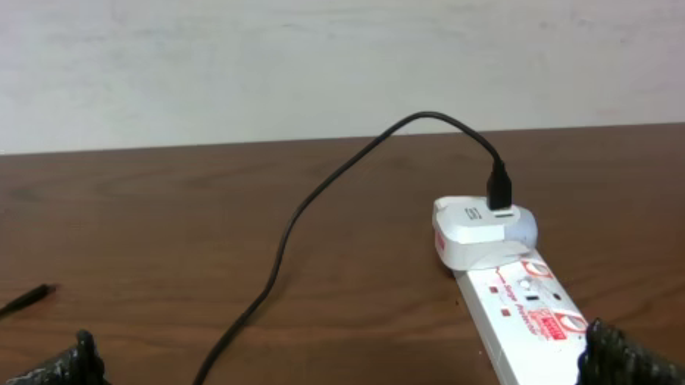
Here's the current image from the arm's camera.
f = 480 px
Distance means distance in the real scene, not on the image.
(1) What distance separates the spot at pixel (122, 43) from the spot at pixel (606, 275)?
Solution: about 54.8 cm
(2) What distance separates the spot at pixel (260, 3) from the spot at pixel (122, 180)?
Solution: about 25.5 cm
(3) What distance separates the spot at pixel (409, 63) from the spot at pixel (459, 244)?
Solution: about 31.5 cm
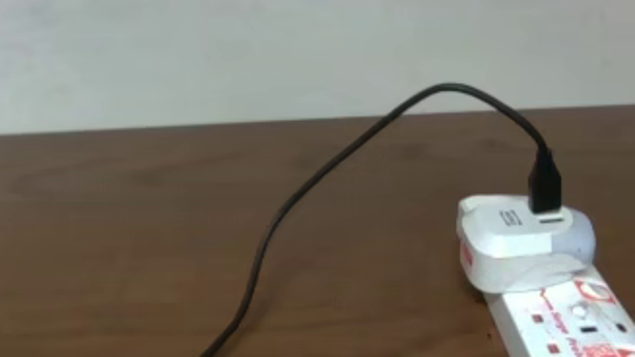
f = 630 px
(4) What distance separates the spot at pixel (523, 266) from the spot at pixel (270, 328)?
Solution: about 14.4 cm
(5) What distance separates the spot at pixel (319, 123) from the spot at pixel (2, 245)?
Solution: about 29.8 cm
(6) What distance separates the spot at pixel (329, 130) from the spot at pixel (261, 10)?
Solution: about 12.4 cm
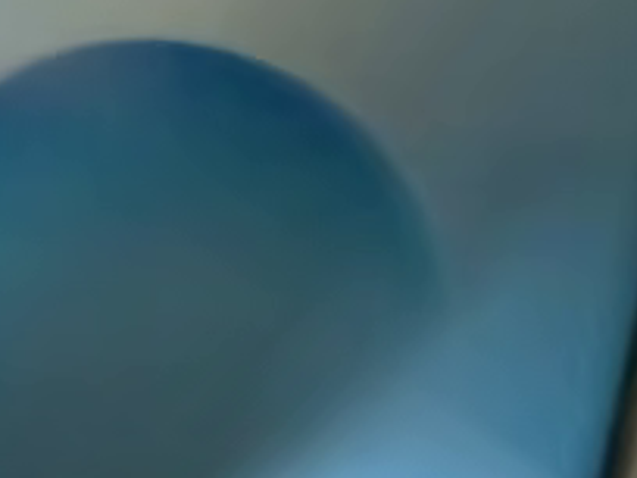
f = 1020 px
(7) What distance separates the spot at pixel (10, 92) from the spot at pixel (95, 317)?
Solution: about 1.9 cm
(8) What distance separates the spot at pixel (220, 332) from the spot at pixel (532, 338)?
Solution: about 2.5 cm
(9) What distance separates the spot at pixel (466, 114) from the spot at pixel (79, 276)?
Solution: about 3.2 cm
